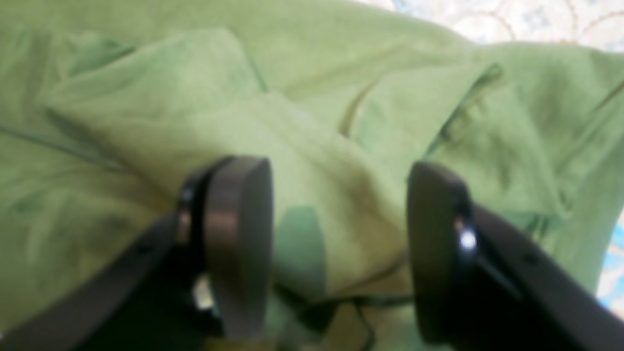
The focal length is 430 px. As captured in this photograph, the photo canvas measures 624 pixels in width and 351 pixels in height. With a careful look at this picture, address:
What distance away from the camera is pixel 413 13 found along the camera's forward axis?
0.668 feet

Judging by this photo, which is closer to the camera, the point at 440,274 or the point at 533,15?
the point at 440,274

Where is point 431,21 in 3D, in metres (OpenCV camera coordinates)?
(0.055, -0.070, 0.202)

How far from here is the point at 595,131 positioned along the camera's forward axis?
0.561 ft

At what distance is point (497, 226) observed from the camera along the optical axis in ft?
0.280

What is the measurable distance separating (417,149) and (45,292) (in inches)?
7.04

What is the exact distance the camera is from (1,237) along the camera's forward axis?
0.206 meters

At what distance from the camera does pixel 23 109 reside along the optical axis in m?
0.209

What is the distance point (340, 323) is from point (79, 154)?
141mm

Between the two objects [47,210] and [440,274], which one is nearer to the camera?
[440,274]

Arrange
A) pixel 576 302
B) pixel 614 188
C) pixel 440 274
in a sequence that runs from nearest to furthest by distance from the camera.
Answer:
pixel 576 302, pixel 440 274, pixel 614 188

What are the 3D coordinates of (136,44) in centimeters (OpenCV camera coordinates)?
(-8.4, -6.2, 21.7)

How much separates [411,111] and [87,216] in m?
0.141

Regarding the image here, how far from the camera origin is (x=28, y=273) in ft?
0.660

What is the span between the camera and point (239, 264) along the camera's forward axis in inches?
3.46

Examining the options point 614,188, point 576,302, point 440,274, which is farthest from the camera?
point 614,188

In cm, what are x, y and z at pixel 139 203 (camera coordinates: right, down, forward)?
(-7.1, 1.2, 17.8)

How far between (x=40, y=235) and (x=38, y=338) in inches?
6.39

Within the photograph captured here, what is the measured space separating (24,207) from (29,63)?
0.068 m

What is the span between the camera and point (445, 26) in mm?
200

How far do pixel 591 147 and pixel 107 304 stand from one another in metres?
0.183

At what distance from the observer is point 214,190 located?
0.089 metres

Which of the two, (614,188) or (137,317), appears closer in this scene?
(137,317)
